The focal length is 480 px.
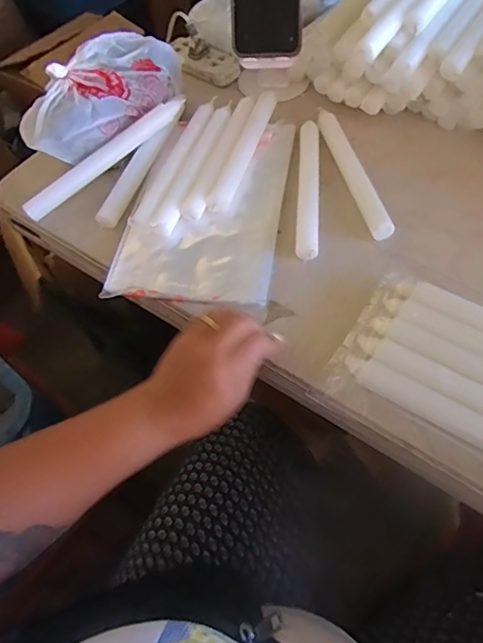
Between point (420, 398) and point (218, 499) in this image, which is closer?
point (420, 398)

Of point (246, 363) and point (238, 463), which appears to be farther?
point (238, 463)

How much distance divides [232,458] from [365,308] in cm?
24.9

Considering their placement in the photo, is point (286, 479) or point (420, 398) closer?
point (420, 398)

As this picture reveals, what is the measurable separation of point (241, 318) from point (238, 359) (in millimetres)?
32

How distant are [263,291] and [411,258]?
14.5 centimetres

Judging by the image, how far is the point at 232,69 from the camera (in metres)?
0.636

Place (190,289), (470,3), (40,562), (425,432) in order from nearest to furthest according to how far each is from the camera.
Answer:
(425,432) → (190,289) → (470,3) → (40,562)

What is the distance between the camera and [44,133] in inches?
20.63

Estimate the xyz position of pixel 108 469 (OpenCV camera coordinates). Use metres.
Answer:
(-0.097, 0.109, 0.374)

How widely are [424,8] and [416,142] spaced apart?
0.452 ft

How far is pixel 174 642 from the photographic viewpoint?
10.50 inches

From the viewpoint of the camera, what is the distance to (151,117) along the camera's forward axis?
548mm

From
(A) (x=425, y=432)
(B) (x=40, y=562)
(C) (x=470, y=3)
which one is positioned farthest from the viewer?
(B) (x=40, y=562)

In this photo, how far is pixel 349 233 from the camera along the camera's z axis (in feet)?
1.549

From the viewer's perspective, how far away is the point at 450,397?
1.191ft

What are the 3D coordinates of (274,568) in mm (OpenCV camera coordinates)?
(34, 241, 484)

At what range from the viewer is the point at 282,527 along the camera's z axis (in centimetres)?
52.1

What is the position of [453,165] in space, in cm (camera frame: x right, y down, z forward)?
(23.7, -17.5, 51.3)

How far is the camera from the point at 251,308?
444 mm

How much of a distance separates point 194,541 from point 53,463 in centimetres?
18.3

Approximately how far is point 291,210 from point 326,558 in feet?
1.200

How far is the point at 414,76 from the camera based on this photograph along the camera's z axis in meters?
0.478
